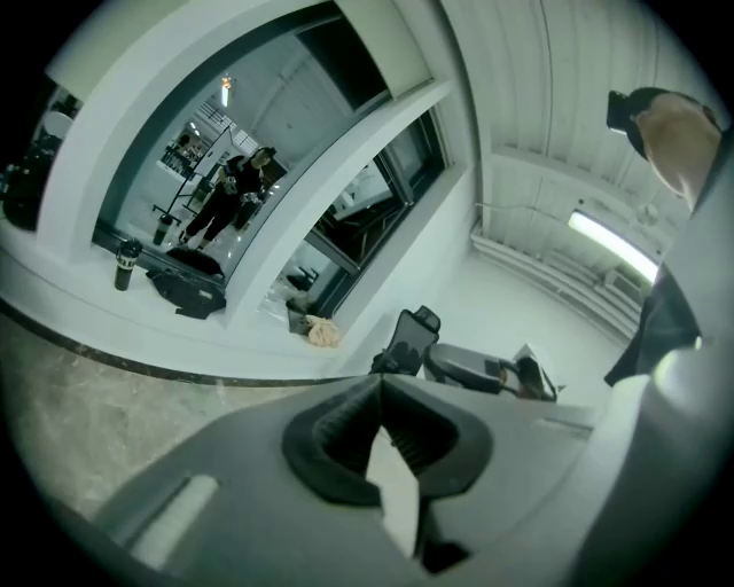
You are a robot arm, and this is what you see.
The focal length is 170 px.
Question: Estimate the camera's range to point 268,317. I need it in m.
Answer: About 0.966 m.

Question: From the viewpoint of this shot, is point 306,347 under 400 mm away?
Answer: No.

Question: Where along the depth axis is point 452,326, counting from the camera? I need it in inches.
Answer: About 88.2 in.

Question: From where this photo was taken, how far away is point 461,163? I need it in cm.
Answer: About 130.7 cm.

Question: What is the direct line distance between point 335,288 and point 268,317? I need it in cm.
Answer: About 62.2 cm.

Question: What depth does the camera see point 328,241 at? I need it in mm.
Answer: About 1140 mm.

